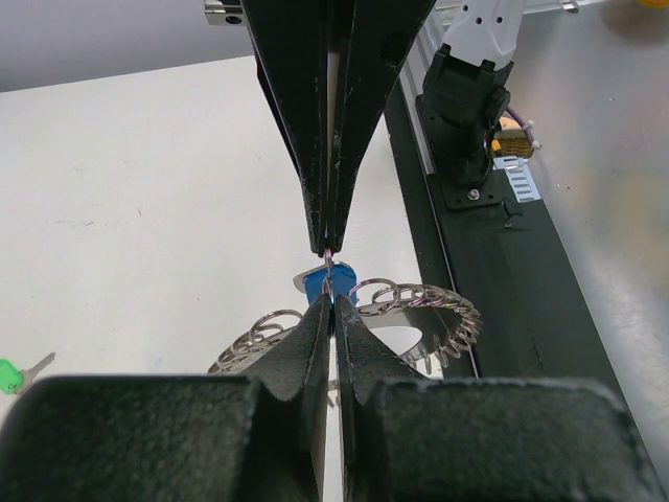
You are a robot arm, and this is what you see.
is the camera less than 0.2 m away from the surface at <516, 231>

no

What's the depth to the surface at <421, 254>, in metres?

It's roughly 0.488 m from the lens.

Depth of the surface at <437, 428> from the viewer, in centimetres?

3.2 cm.

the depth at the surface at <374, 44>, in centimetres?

Maybe 10.9 cm.

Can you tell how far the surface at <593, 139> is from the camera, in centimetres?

53.8 cm from the camera.

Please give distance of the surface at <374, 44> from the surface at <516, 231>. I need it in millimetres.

~427 mm

